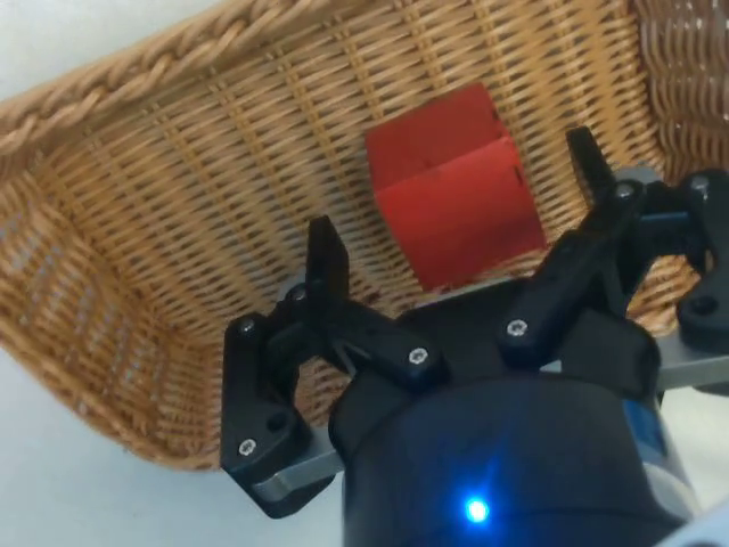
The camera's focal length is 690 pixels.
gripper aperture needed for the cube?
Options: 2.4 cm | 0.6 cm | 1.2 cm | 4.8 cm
4.8 cm
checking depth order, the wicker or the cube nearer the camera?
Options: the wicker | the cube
the cube
